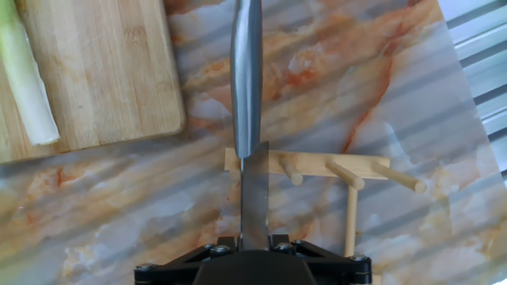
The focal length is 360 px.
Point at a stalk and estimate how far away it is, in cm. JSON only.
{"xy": [20, 64], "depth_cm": 30.4}
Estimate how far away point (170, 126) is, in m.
0.33
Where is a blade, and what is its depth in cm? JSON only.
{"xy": [254, 165], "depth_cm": 29.3}
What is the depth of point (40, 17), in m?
0.32
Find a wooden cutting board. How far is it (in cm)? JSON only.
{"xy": [101, 39], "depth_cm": 32.5}
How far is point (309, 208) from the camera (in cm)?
35.8
